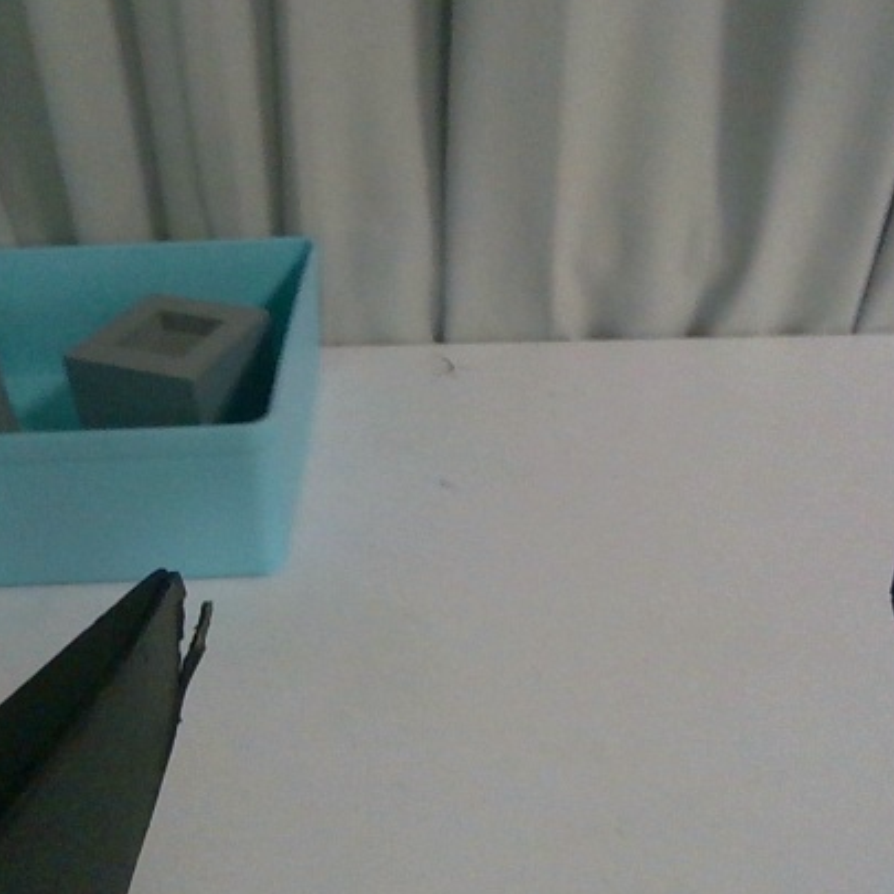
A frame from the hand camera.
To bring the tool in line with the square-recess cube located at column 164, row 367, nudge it left.
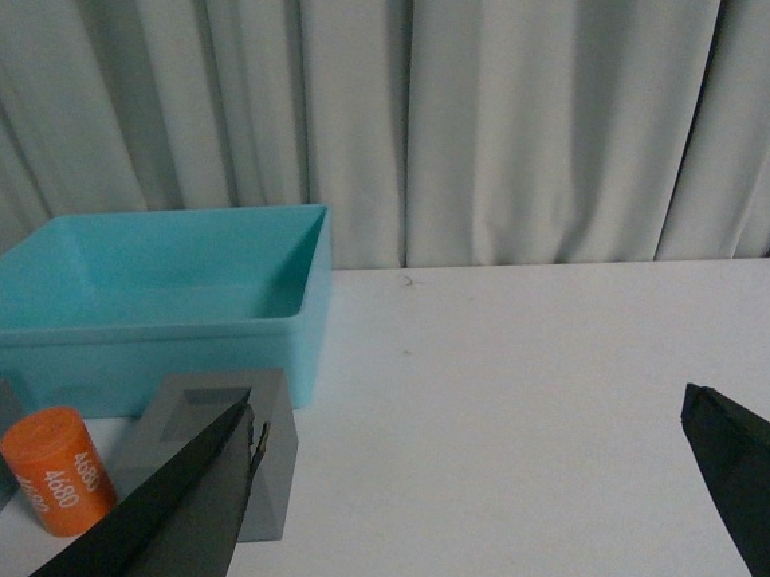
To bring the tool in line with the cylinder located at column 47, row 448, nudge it left.
